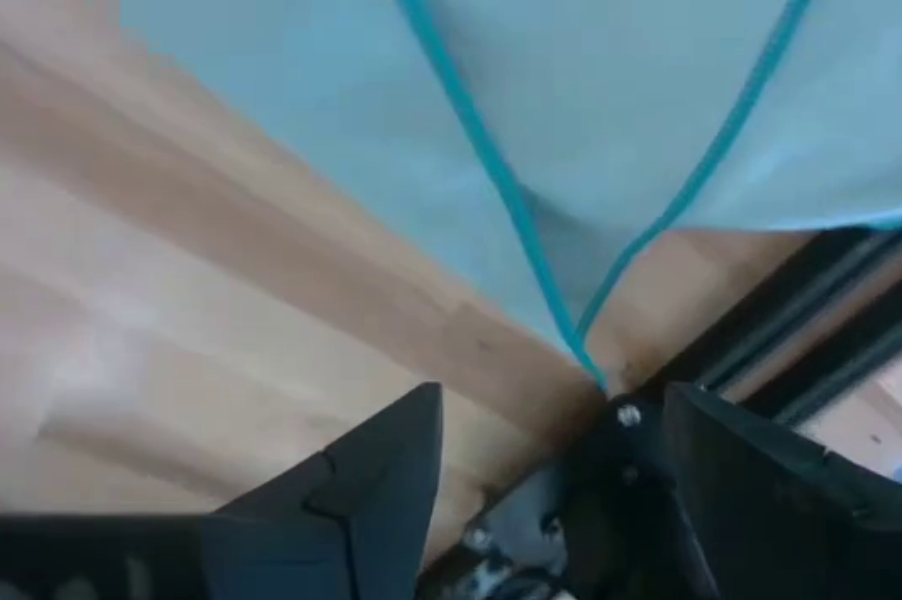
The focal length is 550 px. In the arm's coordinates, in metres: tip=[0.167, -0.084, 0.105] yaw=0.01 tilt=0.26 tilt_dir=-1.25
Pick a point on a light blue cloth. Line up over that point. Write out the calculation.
Light blue cloth: pixel (540, 129)
Spot straight below the gripper: (509, 189)
Gap right in the picture ≈ 0.012 m
Gap up in the picture ≈ 0.019 m
Picture right, in the arm's axes = (cos(yaw), sin(yaw)) = (cos(0.01), sin(0.01)) = (1.000, 0.010)
Picture up, in the arm's axes = (-sin(yaw), cos(yaw)) = (-0.010, 1.000)
Move = gap right × picture right + gap up × picture up = 0.012 × (1.000, 0.010) + 0.019 × (-0.010, 1.000) = (0.012, 0.019) m
Goal = tip + move = (0.167, -0.084) + (0.012, 0.019) = (0.179, -0.065) m
Length of the move = √(0.012² + 0.019²) = 0.022 m
Lined up before moving (within 0.02 m)? 0.022 ≥ 0.02, so no
